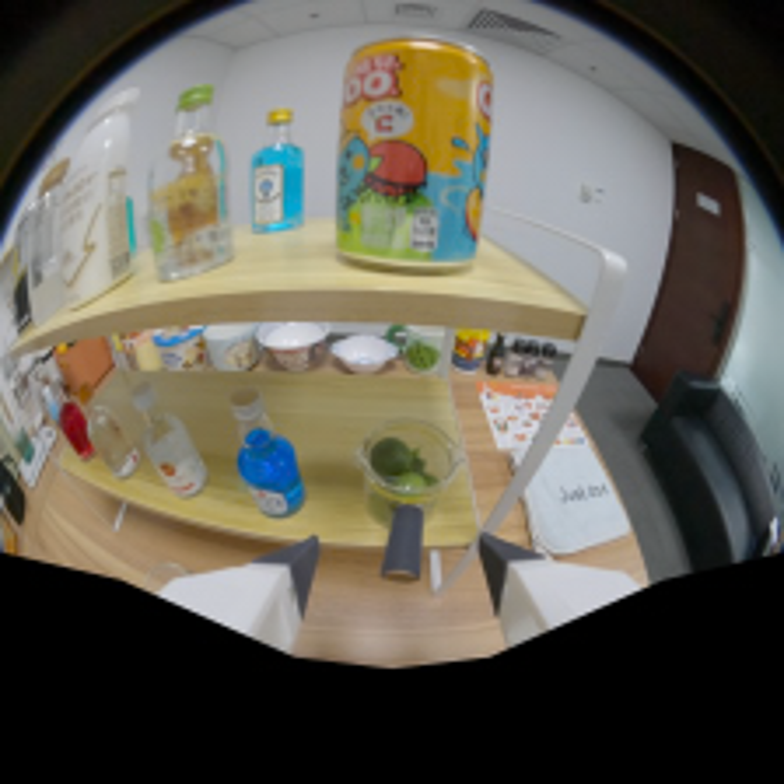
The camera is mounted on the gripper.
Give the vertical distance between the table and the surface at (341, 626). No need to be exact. 0 centimetres
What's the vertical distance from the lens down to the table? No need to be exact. 36 centimetres
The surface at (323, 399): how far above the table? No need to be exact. 16 centimetres
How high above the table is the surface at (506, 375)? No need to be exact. 0 centimetres
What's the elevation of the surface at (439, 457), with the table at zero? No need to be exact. 21 centimetres
